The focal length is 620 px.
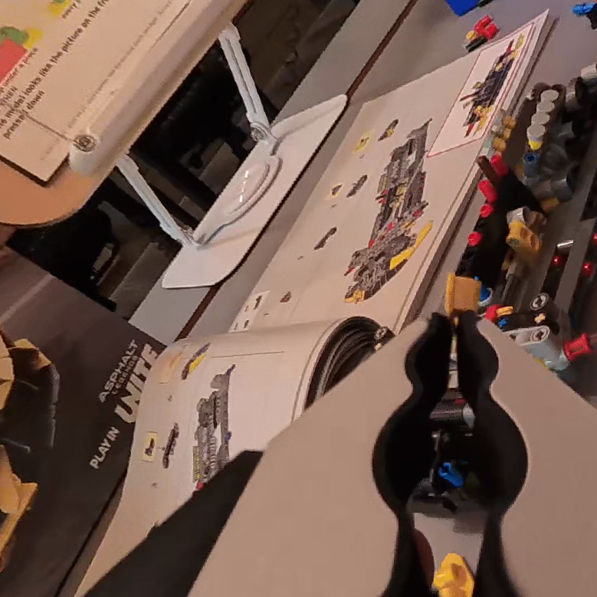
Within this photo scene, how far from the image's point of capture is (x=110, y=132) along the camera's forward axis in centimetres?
50.0

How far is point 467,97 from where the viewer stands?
0.42 m

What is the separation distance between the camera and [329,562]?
75 mm

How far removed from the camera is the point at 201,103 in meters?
2.74

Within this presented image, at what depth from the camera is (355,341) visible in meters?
0.29
